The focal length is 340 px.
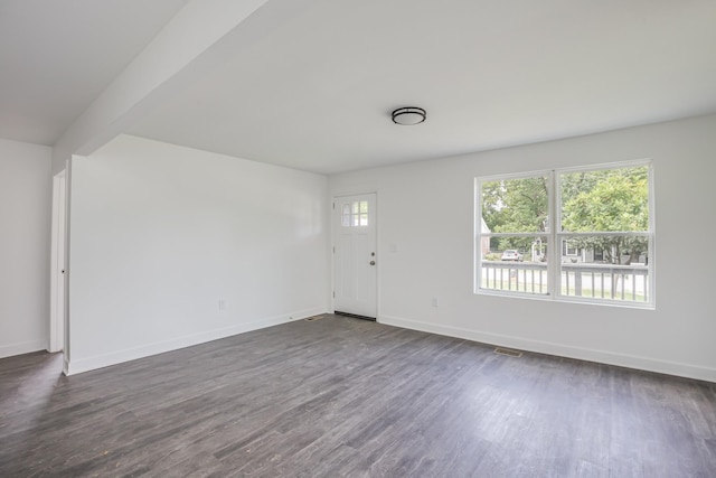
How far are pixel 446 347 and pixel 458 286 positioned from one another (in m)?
0.86

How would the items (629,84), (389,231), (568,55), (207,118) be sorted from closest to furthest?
(568,55) → (629,84) → (207,118) → (389,231)

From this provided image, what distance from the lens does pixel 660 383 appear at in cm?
312

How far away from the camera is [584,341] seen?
147 inches

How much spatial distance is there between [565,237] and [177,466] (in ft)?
13.7

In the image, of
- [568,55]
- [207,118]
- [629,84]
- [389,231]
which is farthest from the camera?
[389,231]

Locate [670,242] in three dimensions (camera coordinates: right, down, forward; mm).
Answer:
(3032, 33, 3328)

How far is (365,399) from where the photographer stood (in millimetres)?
2867

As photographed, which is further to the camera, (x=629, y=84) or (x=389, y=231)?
(x=389, y=231)

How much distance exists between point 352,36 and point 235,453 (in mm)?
2575

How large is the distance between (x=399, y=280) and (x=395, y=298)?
0.29 meters

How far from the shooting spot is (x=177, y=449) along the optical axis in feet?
7.13

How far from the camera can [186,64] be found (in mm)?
1637

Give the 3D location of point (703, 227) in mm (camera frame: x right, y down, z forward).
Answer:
(3207, -104, 3189)

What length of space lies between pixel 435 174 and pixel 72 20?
13.1 feet

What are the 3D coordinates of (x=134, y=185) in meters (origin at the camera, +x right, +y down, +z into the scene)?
(-2.50, -0.60, 3.84)

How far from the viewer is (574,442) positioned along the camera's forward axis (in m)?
2.25

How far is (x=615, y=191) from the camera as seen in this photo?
3.68 m

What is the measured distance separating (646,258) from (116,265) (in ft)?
18.3

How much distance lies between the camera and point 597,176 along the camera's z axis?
377 cm

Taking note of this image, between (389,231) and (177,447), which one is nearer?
(177,447)

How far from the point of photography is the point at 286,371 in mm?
3461

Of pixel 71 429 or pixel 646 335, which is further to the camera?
pixel 646 335
